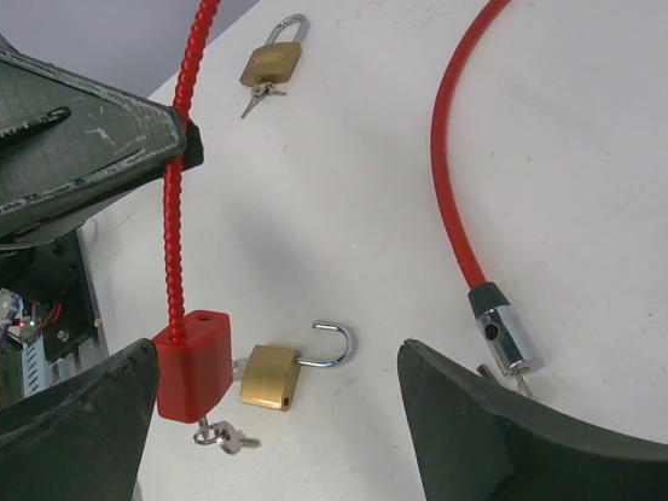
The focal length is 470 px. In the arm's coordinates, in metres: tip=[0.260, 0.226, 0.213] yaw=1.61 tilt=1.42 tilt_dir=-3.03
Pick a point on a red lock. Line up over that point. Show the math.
Red lock: pixel (197, 365)
Spot straight below the gripper: (424, 455)
Error right in the image ≈ -0.028 m
Error up in the image ≈ -0.002 m
Image right, in the arm's axes = (cos(yaw), sin(yaw)) = (cos(1.61), sin(1.61)) = (-0.039, 0.999)
Image up, in the arm's axes = (-sin(yaw), cos(yaw)) = (-0.999, -0.039)
Move = error right · image right + error up · image up = -0.028 · (-0.039, 0.999) + (-0.002) · (-0.999, -0.039) = (0.003, -0.028) m
Goal = tip + move = (0.260, 0.226) + (0.003, -0.028) = (0.263, 0.198) m
Distance to move = √(0.003² + (-0.028)²) = 0.028 m
Lined up before the move (within 0.02 m)? 0.028 ≥ 0.02, so no
